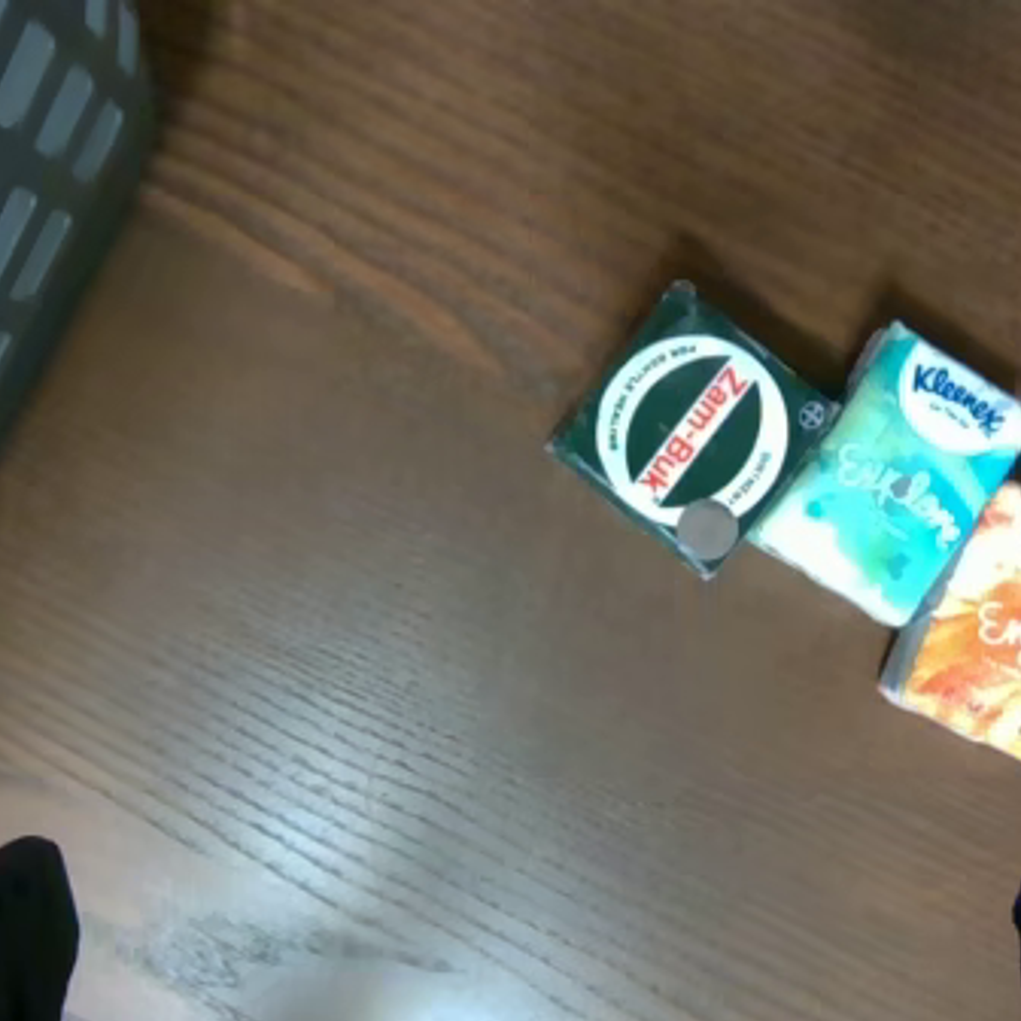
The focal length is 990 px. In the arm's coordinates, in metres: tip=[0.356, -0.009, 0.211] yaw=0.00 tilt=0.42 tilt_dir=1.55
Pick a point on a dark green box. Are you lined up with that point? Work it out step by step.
Dark green box: at (694, 429)
Where the gripper would land: (525, 632)
Offset right in the image ≈ 0.048 m
Offset up in the image ≈ 0.063 m
Image right, in the arm's axes = (cos(yaw), sin(yaw)) = (cos(0.00), sin(0.00)) = (1.000, 0.000)
Image up, in the arm's axes = (-sin(yaw), cos(yaw)) = (0.000, 1.000)
Move = offset right × image right + offset up × image up = 0.048 × (1.000, 0.000) + 0.063 × (0.000, 1.000) = (0.048, 0.063) m
New position = tip + move = (0.356, -0.009) + (0.048, 0.063) = (0.404, 0.054) m
Distance to move = √(0.048² + 0.063²) = 0.079 m
Lined up (within 0.02 m)? 0.079 ≥ 0.02, so no
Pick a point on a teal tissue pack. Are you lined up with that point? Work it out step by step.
Teal tissue pack: at (870, 521)
Where the gripper would land: (525, 632)
Offset right in the image ≈ 0.097 m
Offset up in the image ≈ 0.037 m
Image right, in the arm's axes = (cos(yaw), sin(yaw)) = (cos(0.00), sin(0.00)) = (1.000, 0.000)
Image up, in the arm's axes = (-sin(yaw), cos(yaw)) = (0.000, 1.000)
Move = offset right × image right + offset up × image up = 0.097 × (1.000, 0.000) + 0.037 × (0.000, 1.000) = (0.097, 0.037) m
New position = tip + move = (0.356, -0.009) + (0.097, 0.037) = (0.453, 0.028) m
Distance to move = √(0.097² + 0.037²) = 0.104 m
Lined up (within 0.02 m)? 0.104 ≥ 0.02, so no
